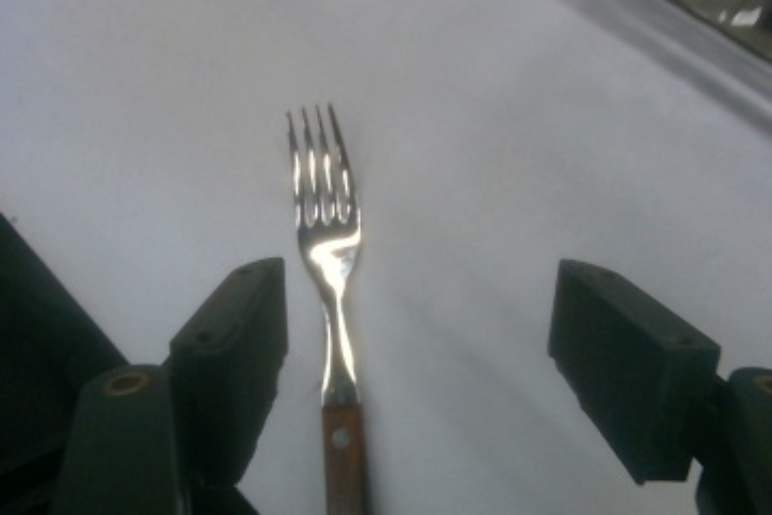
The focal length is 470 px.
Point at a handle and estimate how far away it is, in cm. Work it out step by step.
Location: (342, 417)
Endpoints: (324, 461), (364, 458)
Apparent size = √((364 − 324)² + (461 − 458)²) = 40 px
Physical size ≈ 1.3 cm
Distance from the camera = focal length × physical size ÷ apparent size = 470 × 1.3 ÷ 40 = 15.3 cm
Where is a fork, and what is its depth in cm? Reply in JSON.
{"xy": [329, 215], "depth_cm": 17.9}
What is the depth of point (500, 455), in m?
0.15
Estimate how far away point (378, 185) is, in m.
0.18
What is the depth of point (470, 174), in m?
0.18
